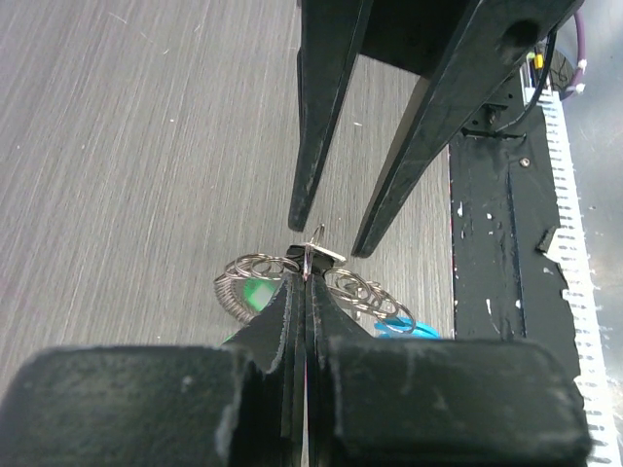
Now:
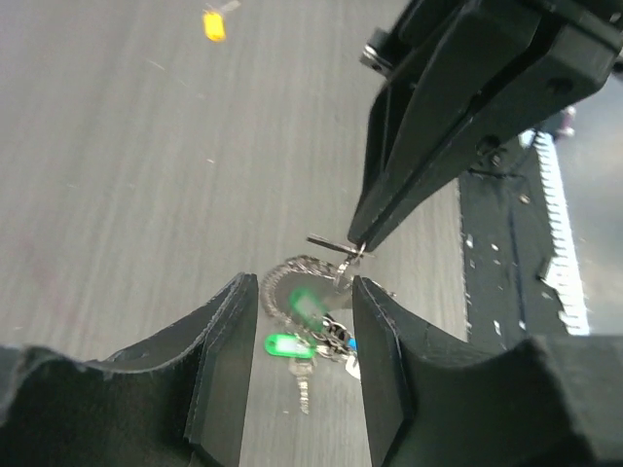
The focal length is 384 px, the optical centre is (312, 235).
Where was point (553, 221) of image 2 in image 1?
[558, 187]
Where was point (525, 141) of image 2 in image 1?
[527, 98]
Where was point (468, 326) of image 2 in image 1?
[455, 303]
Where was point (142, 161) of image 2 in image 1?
[97, 121]
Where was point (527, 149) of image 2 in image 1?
[528, 107]
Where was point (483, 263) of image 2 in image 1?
[475, 233]
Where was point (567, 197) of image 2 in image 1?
[574, 160]
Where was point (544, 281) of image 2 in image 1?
[545, 255]
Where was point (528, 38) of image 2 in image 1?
moved
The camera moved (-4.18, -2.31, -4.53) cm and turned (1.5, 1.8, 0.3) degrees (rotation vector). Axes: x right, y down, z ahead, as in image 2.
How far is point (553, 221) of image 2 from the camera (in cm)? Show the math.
Same point in image 1: (558, 187)
Lens distortion: small
Corrected for the turn = (558, 187) rotated by (-1.5, -1.8, -0.3) degrees = (540, 197)
Parallax in y = 197 − 221 = -24 px
Pixels from centre = 197 − 235 = -38 px
Depth = (focal length × move down − pixels from centre × move ahead) ÷ parallax = (384 × (-2.31) − (-38) × (-4.53)) ÷ (-24) = (-887.04 − 172.14) ÷ (-24) = -1059.18 ÷ (-24) = 44.1 cm
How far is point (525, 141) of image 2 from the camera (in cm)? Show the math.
Same point in image 1: (527, 98)
Lens distortion: small
Corrected for the turn = (527, 98) rotated by (-1.5, -1.8, -0.3) degrees = (509, 110)
Parallax in y = 110 − 141 = -31 px
Pixels from centre = 110 − 235 = -125 px
Depth = (focal length × move down − pixels from centre × move ahead) ÷ parallax = (384 × (-2.31) − (-125) × (-4.53)) ÷ (-31) = (-887.04 − 566.25) ÷ (-31) = -1453.29 ÷ (-31) = 46.9 cm
